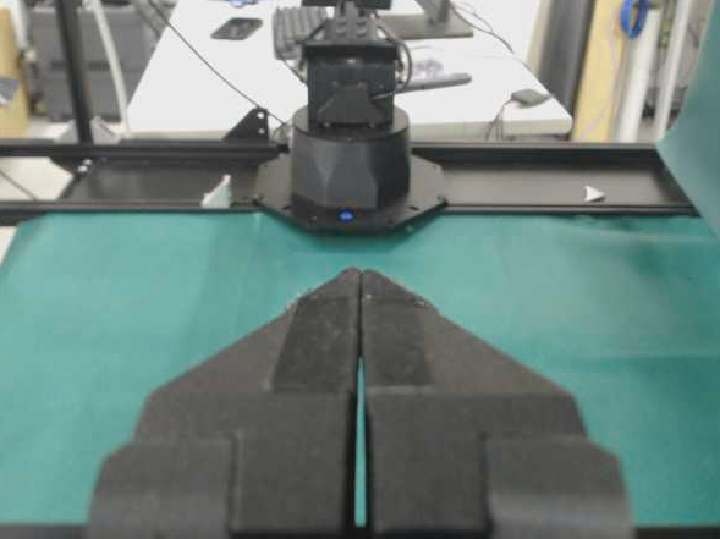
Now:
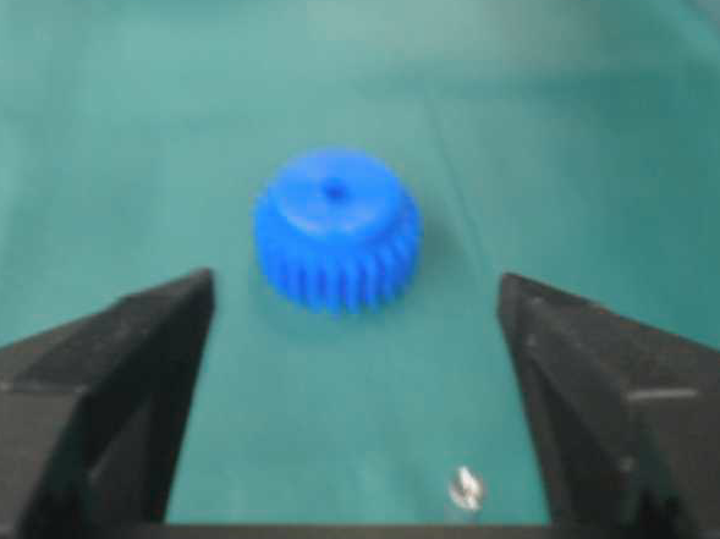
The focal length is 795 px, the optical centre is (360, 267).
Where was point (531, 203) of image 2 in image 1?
[624, 463]
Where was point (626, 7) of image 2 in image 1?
[709, 306]
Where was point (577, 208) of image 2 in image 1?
[663, 471]
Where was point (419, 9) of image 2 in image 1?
[535, 293]
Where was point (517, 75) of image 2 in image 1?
[615, 355]
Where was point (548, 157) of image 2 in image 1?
[639, 425]
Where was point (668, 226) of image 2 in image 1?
out of view
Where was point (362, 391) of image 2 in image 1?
out of view
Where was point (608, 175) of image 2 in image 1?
[690, 446]
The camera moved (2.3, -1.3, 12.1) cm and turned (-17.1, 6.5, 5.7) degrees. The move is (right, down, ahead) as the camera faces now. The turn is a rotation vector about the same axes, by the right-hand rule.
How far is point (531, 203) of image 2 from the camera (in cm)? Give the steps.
Same point in image 1: (624, 463)
Lens distortion: small
With the camera's turn undone = (624, 463) rotated by (17.1, -6.5, -5.7) degrees = (527, 199)
Parallax in x = 527 - 531 = -4 px, too small to triangulate
Depth ≈ 43.0 cm
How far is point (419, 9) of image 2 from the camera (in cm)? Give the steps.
Same point in image 1: (535, 293)
Lens distortion: small
With the camera's turn undone = (535, 293) rotated by (17.1, -6.5, -5.7) degrees = (436, 39)
Parallax in y = 39 - 9 = 30 px
Pixels from centre = 39 - 267 = -228 px
Depth = (focal length * move down - pixels from centre * move ahead) / parallax = (795 * (-1.3) - (-228) * 12.1) / 30 = (-1033.5 - (-2758.8)) / 30 = 1725.3 / 30 = 57.5 cm
